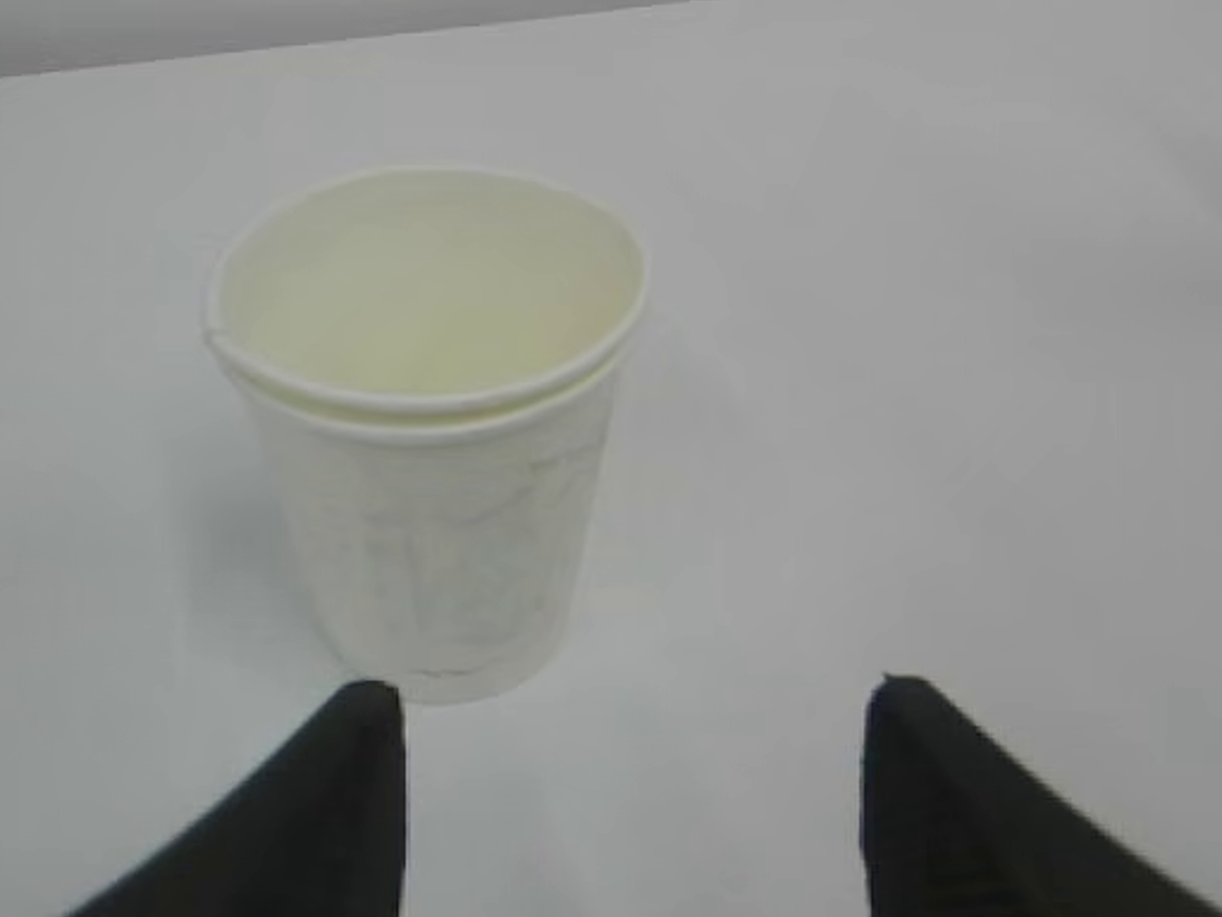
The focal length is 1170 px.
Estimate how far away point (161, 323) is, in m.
0.322
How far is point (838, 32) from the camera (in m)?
0.499
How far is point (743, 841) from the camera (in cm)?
21.8
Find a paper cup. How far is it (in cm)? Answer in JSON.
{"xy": [435, 497], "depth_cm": 18.6}
